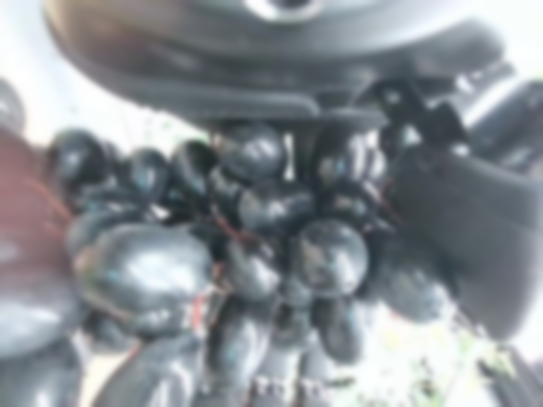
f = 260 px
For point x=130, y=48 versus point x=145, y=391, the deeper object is point x=145, y=391.
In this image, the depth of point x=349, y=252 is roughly 71 mm.
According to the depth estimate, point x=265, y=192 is 74 mm from the camera.
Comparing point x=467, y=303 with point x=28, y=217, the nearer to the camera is point x=467, y=303.
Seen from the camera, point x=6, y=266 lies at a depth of 70 mm.
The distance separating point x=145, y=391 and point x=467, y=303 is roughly 94 mm.
